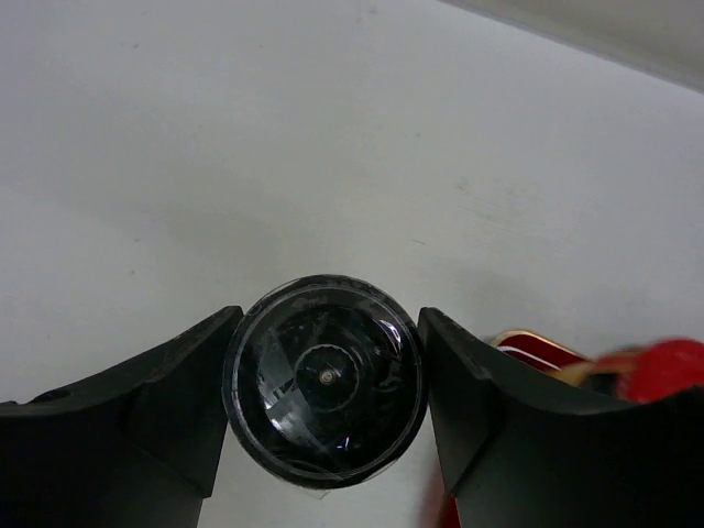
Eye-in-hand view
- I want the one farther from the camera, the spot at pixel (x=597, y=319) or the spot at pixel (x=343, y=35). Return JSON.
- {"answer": "spot at pixel (x=343, y=35)"}
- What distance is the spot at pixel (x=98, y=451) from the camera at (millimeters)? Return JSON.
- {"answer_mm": 63}
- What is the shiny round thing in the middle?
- It is a glossy, dark, circular object seen from above, possibly the top of a container.
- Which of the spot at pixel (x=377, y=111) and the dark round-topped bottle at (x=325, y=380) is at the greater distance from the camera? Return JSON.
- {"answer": "spot at pixel (x=377, y=111)"}
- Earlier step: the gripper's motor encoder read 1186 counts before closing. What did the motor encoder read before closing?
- The motor encoder read 1186 counts.
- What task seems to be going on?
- The gripper seems to be picking up or holding a round object over a pale surface.
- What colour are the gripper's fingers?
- Black
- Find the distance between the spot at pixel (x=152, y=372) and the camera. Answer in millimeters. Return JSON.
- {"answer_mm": 88}
